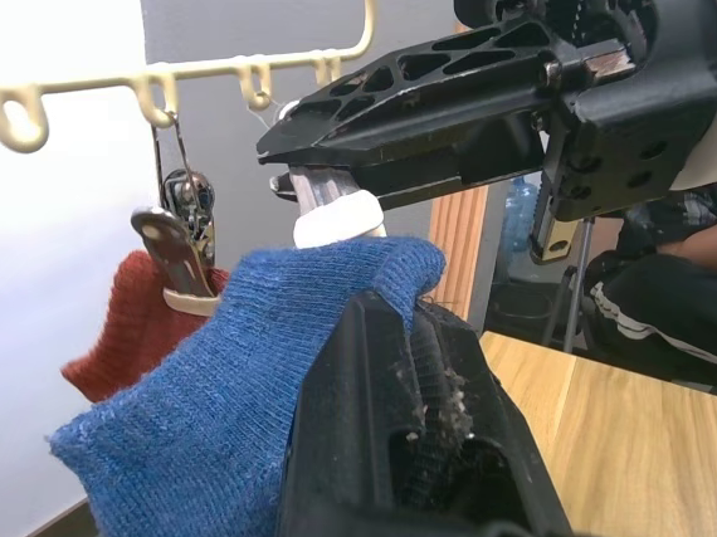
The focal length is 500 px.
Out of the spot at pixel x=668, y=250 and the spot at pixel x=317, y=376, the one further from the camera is the spot at pixel x=668, y=250.
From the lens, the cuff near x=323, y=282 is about 107 millimeters away.
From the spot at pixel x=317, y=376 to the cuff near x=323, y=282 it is 37 millimeters.
